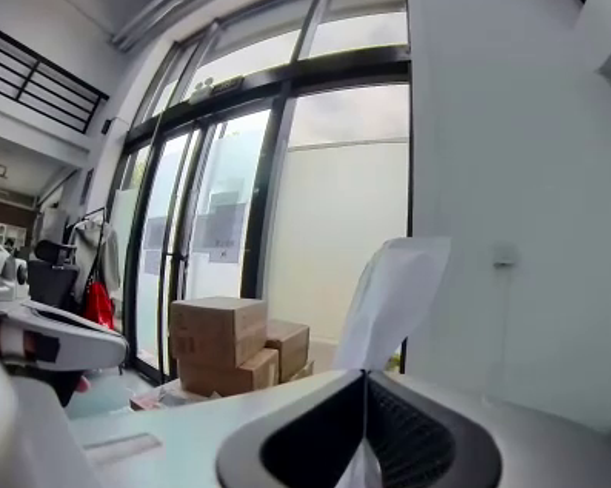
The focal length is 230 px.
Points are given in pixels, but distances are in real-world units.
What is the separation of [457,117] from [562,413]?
1.373m

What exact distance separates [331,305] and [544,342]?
1.046 metres

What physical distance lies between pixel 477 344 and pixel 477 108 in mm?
1030

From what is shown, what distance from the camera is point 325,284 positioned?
1316 mm

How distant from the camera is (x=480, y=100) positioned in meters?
0.779

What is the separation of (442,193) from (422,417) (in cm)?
93.4

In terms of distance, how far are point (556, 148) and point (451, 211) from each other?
60.3 cm

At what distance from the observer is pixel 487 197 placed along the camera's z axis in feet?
2.373

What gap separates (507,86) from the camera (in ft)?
2.382

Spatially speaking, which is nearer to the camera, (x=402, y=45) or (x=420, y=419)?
(x=420, y=419)

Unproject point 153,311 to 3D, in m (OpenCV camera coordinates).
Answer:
(-1.395, 0.576, 1.974)

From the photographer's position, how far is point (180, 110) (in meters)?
2.164

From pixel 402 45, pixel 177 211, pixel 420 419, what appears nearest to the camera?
pixel 420 419

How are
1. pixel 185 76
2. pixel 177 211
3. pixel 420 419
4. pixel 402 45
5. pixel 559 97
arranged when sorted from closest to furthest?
pixel 420 419 → pixel 559 97 → pixel 402 45 → pixel 177 211 → pixel 185 76

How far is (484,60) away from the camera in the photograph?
79.2 centimetres

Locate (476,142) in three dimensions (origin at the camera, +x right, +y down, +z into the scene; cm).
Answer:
(69.4, -45.2, 76.9)

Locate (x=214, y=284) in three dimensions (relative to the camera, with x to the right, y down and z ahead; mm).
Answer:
(-667, 282, 1699)

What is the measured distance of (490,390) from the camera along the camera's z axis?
0.596 m

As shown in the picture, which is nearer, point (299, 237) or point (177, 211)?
point (299, 237)

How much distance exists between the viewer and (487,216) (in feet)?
2.344

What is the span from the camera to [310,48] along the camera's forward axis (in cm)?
171.1

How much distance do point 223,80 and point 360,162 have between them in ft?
5.525
